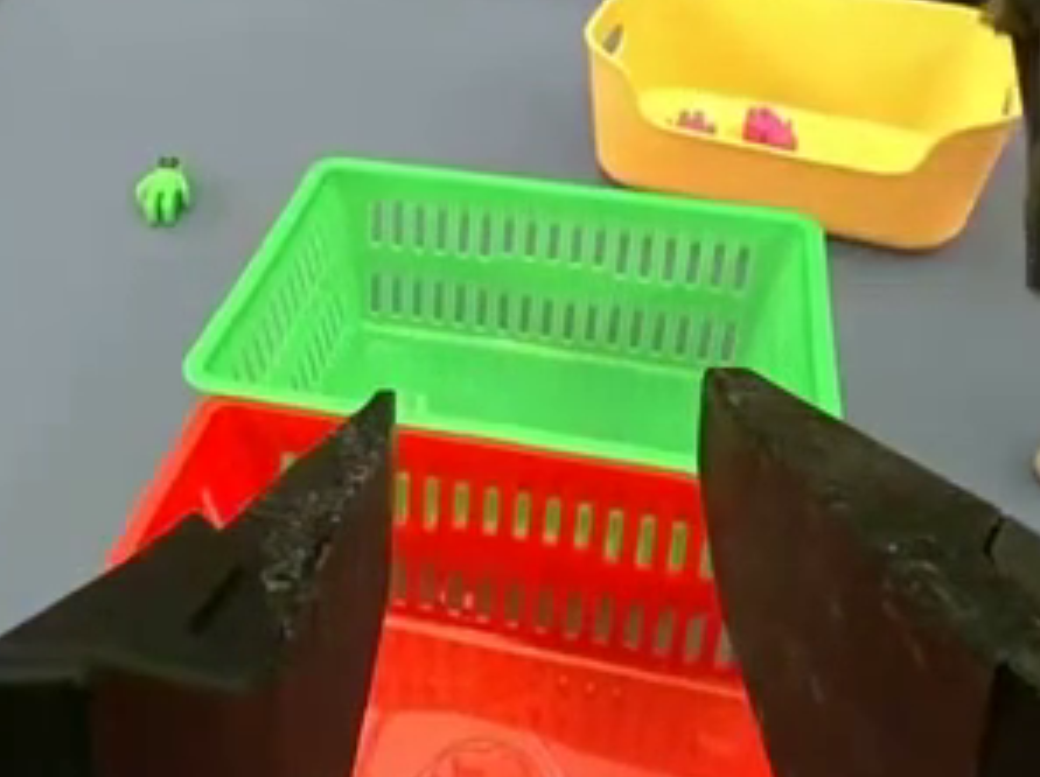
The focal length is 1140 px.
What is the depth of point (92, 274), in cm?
40.3
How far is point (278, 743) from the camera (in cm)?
6.0
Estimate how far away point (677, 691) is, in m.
0.263
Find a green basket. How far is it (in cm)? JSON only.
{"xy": [520, 299], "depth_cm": 35.9}
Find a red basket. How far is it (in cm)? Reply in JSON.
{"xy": [558, 733], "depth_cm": 25.5}
